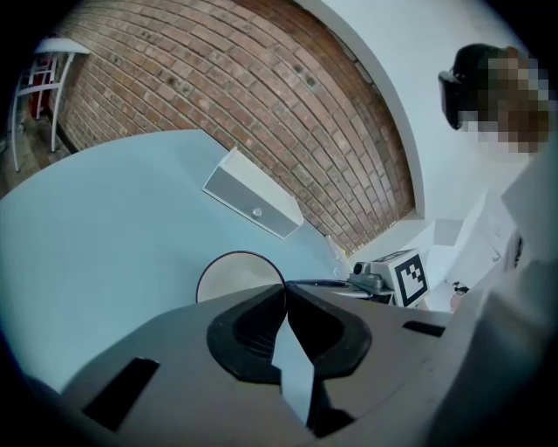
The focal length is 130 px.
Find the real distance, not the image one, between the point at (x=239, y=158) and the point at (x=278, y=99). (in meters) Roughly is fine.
Around 0.34 m.
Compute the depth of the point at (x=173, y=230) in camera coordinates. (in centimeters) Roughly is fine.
It's about 15 cm away.
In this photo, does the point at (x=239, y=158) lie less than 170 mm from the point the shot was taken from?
no
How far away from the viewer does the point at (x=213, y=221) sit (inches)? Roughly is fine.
The camera is 9 in from the point at (x=213, y=221).
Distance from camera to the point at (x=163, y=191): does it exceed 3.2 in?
yes
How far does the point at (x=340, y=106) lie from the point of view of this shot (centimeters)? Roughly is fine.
Approximately 41 cm.
